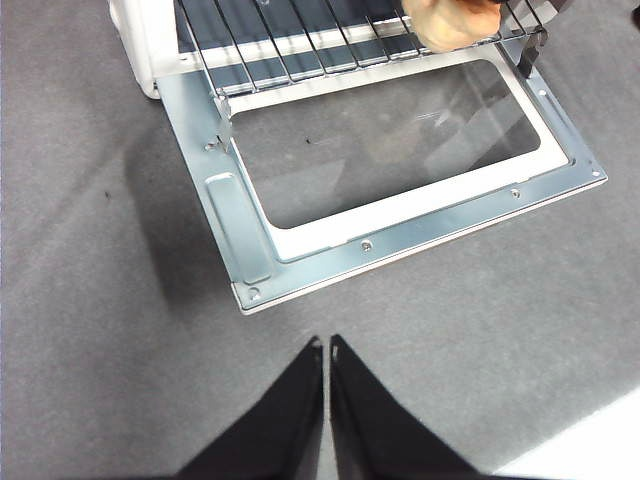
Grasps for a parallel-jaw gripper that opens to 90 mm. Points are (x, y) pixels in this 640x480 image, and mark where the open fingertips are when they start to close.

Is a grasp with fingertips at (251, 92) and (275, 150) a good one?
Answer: No

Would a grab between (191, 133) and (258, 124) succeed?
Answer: Yes

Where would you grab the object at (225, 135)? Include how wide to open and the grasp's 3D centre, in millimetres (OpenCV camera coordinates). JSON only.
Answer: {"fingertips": [[204, 134], [244, 121]], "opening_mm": 26, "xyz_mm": [-63, -69, 279]}

